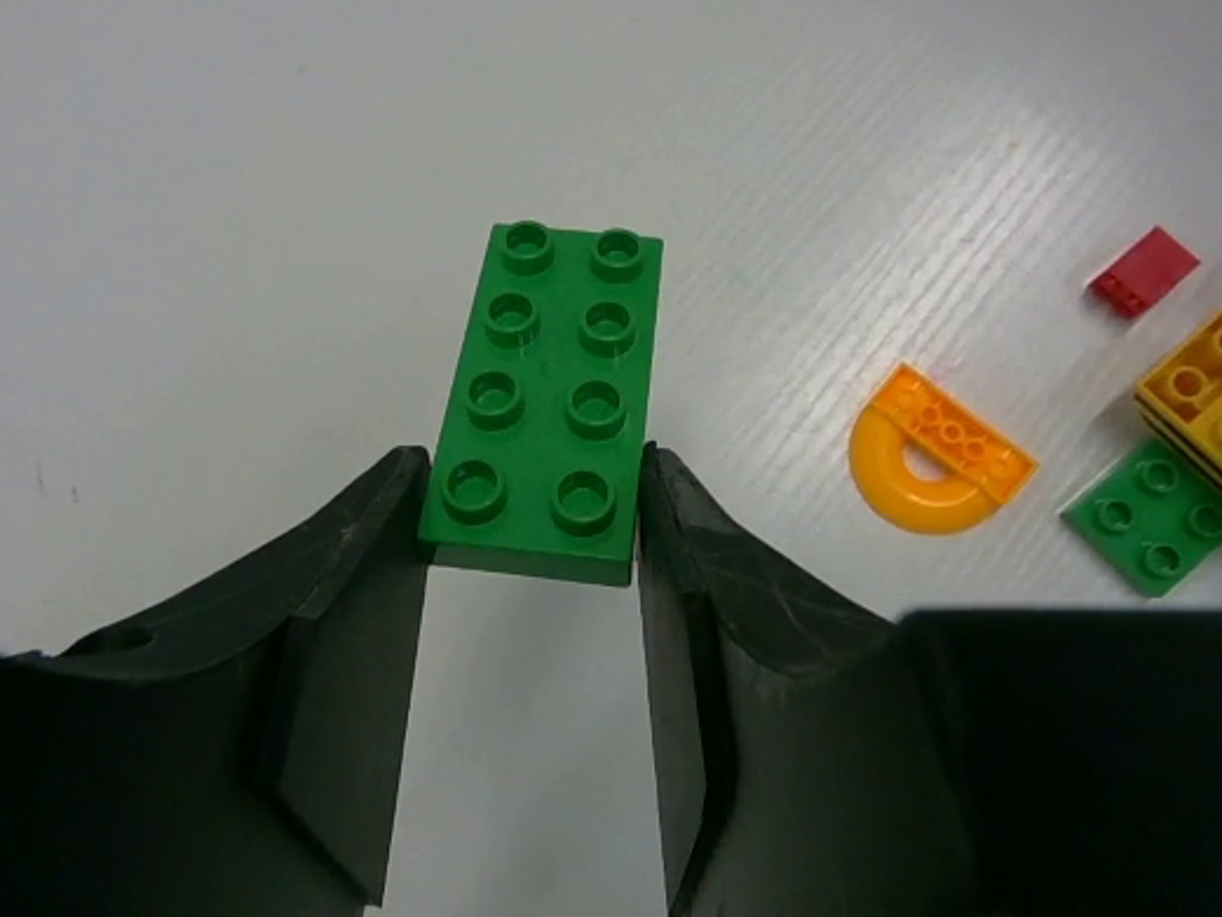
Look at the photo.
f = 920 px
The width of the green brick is 0.03 meters.
